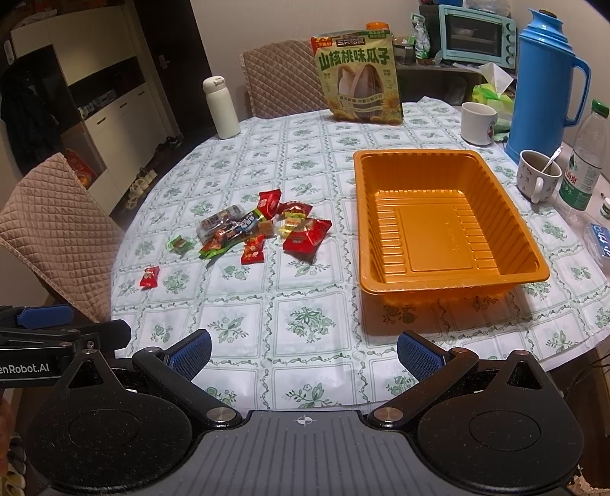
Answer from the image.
Question: What is the depth value of the spot at pixel (294,49)?
[A] 58 in
[B] 42 in
[C] 30 in
[D] 82 in
Answer: B

Question: What's the camera depth reading for the spot at pixel (445,273)?
[A] 13 in
[B] 6 in
[C] 28 in
[D] 60 in
Answer: A

Question: Is it the case that the spot at pixel (176,38) lies farther from the camera than the spot at pixel (277,26)?
[A] No
[B] Yes
Answer: B

Question: Give an estimate of the distance between the spot at pixel (445,273) and the spot at pixel (176,38).
[A] 226 in
[B] 133 in
[C] 384 in
Answer: B

Question: Depth reading at the spot at pixel (374,25)?
[A] 39 in
[B] 67 in
[C] 22 in
Answer: A

Question: I'd like to know the distance between the spot at pixel (374,25) and the spot at pixel (168,305).
[A] 27 in
[B] 121 in
[C] 57 in
Answer: C

